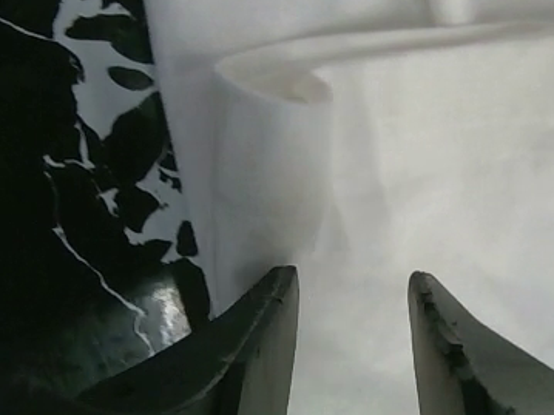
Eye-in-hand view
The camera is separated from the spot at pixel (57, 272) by 148 millimeters.
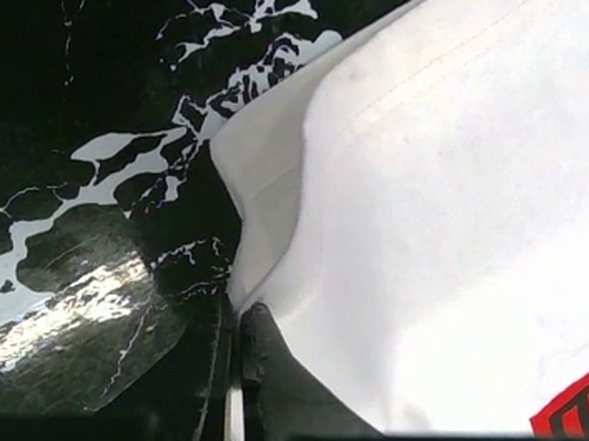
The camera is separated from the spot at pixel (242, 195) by 188 millimeters.
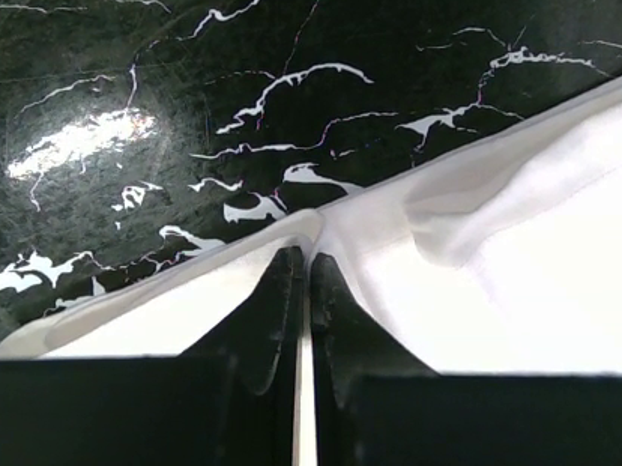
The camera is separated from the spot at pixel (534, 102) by 152 millimeters.
